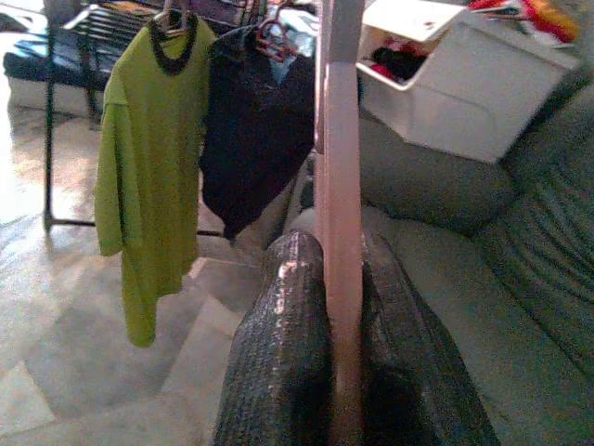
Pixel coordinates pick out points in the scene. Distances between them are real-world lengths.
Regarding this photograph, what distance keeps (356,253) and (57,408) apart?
0.892 meters

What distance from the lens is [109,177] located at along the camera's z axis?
1.538 feet

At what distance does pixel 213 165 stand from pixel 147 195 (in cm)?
18.4

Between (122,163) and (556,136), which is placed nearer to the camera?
(122,163)

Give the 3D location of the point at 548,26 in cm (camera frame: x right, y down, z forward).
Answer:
(55.0, -42.1, 82.4)

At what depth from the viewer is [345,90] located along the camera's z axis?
0.078 meters

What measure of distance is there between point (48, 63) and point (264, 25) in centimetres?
64.7

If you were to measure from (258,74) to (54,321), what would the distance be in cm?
71.7

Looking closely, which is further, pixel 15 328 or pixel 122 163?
pixel 15 328

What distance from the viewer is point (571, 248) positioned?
74.0cm

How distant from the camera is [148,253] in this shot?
613 mm

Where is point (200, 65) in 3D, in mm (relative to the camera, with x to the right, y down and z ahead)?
(-170, -269, 660)

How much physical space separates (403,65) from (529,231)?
0.477 meters

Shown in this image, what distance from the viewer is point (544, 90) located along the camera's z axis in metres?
0.871

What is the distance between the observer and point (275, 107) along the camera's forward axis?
21.44 inches

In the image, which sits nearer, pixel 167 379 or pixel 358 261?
pixel 358 261

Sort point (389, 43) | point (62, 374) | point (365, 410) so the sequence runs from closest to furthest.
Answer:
point (365, 410)
point (62, 374)
point (389, 43)

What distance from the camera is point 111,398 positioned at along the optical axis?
2.517ft

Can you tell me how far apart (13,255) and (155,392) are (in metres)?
0.516

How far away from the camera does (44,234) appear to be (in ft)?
3.345

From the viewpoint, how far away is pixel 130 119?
47.1 cm

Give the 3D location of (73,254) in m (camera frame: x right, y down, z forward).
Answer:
(-0.596, 0.094, 0.997)

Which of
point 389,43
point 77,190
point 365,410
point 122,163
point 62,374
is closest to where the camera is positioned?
point 365,410
